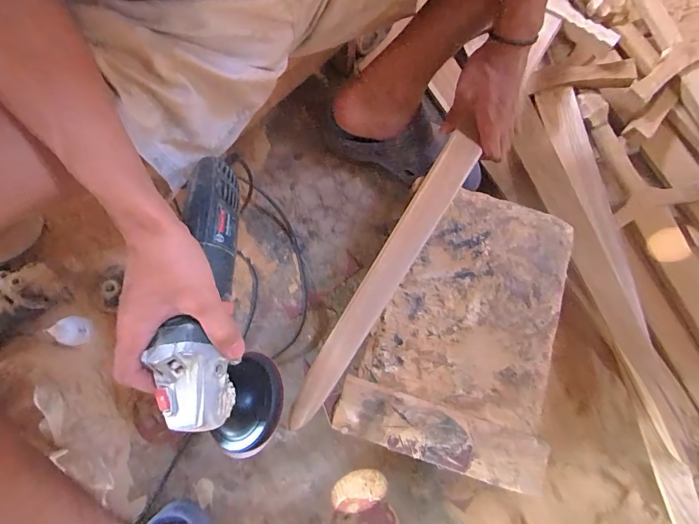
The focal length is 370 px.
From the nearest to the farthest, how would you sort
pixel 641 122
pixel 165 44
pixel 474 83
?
pixel 165 44
pixel 474 83
pixel 641 122

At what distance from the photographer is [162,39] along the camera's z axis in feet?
1.071

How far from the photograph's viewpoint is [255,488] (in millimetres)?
551

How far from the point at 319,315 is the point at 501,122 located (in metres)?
0.382

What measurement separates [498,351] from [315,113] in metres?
0.505

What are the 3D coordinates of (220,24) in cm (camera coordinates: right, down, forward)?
(-12.3, -22.5, 34.8)

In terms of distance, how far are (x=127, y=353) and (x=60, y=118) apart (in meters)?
0.188

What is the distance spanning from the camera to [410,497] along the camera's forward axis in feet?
1.787

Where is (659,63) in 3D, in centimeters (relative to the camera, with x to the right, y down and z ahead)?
(51.6, -33.1, 60.9)

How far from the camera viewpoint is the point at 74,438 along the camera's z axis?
50.8 centimetres

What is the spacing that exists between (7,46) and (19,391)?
446 millimetres

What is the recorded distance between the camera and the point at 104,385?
56.9 centimetres

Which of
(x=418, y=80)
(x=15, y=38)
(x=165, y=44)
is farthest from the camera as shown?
(x=418, y=80)

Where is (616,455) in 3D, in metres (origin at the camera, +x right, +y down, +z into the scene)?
(0.392, 0.284, 0.538)

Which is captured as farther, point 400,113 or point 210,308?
point 400,113

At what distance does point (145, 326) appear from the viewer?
0.299m

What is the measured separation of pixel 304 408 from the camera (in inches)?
14.17

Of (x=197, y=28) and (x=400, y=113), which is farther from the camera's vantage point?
(x=400, y=113)

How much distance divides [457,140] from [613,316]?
0.323m

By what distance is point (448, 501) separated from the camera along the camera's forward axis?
0.543 meters

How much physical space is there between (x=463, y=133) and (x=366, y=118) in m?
0.152

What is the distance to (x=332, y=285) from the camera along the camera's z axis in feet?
2.003
